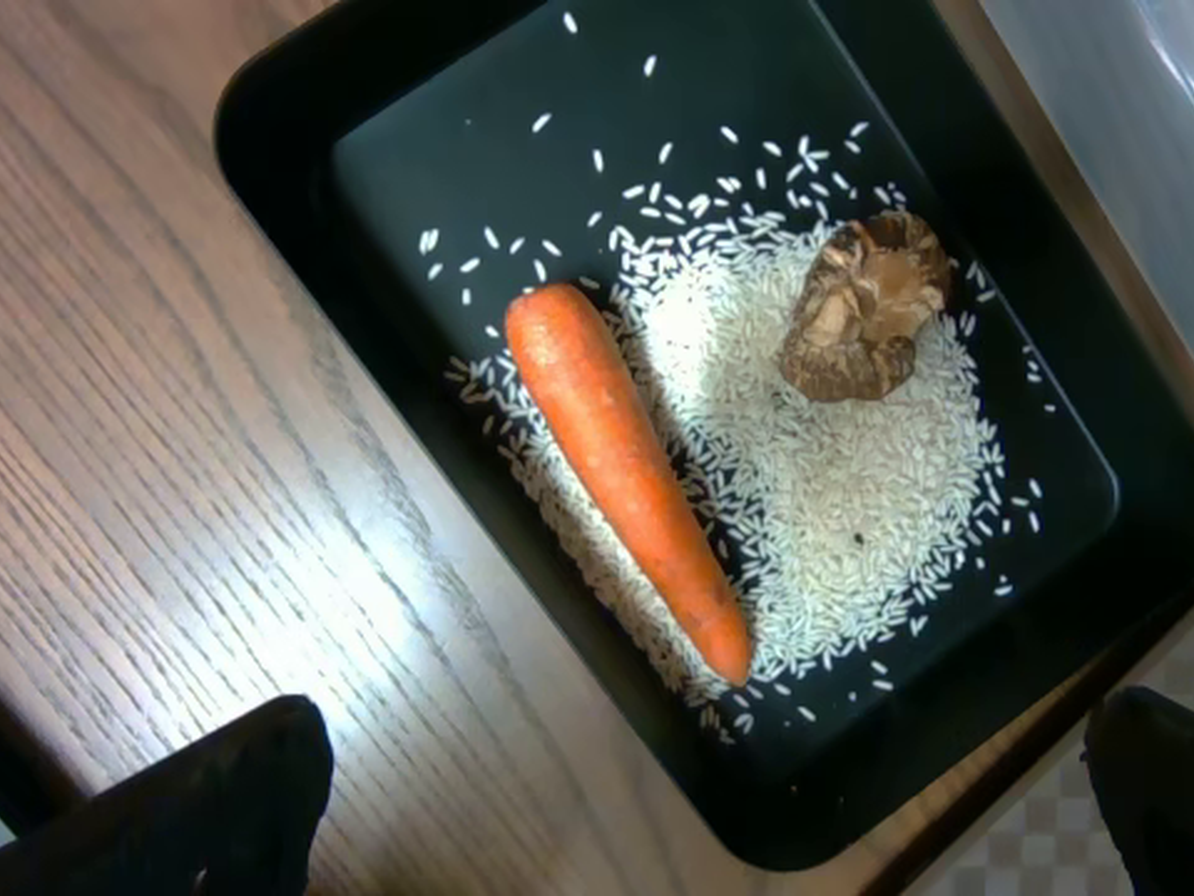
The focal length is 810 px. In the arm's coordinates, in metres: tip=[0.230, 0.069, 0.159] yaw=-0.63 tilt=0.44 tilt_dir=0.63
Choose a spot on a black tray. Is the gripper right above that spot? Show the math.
Black tray: pixel (376, 145)
Going straight down, the gripper lands at: (639, 541)
Gap right in the picture ≈ -0.080 m
Gap up in the picture ≈ 0.120 m
Picture right, in the arm's axes = (cos(yaw), sin(yaw)) = (cos(-0.63), sin(-0.63)) = (0.808, -0.589)
Picture up, in the arm's axes = (-sin(yaw), cos(yaw)) = (0.589, 0.808)
Move = gap right × picture right + gap up × picture up = -0.080 × (0.808, -0.589) + 0.120 × (0.589, 0.808) = (0.006, 0.144) m
Goal = tip + move = (0.230, 0.069) + (0.006, 0.144) = (0.236, 0.213) m
Length of the move = √(0.006² + 0.144²) = 0.144 m
Lined up (within 0.02 m)? 0.144 ≥ 0.02, so no
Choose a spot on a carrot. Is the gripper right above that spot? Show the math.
Carrot: pixel (560, 339)
Going straight down, the gripper lands at: (639, 541)
Gap right in the picture ≈ -0.023 m
Gap up in the picture ≈ 0.059 m
Picture right, in the arm's axes = (cos(yaw), sin(yaw)) = (cos(-0.63), sin(-0.63)) = (0.808, -0.589)
Picture up, in the arm's axes = (-sin(yaw), cos(yaw)) = (0.589, 0.808)
Move = gap right × picture right + gap up × picture up = -0.023 × (0.808, -0.589) + 0.059 × (0.589, 0.808) = (0.016, 0.061) m
Goal = tip + move = (0.230, 0.069) + (0.016, 0.061) = (0.246, 0.130) m
Length of the move = √(0.016² + 0.061²) = 0.063 m
Lined up (within 0.02 m)? 0.063 ≥ 0.02, so no
